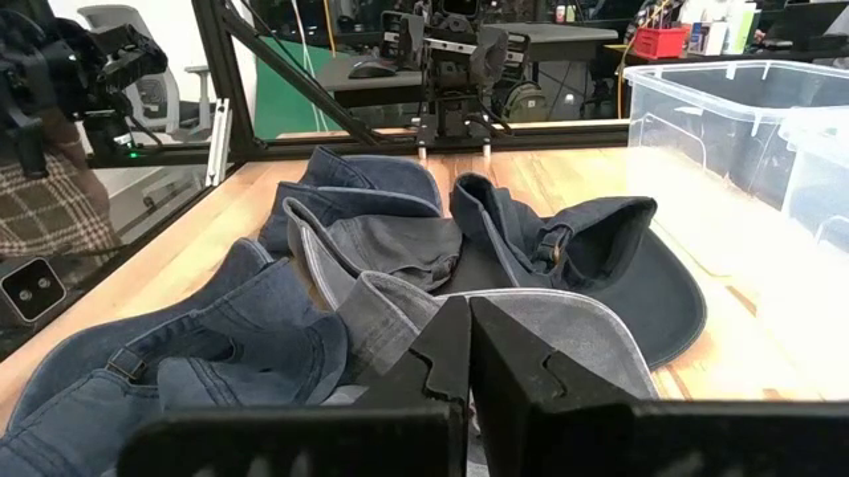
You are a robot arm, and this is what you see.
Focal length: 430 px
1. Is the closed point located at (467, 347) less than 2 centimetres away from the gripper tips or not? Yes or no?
No
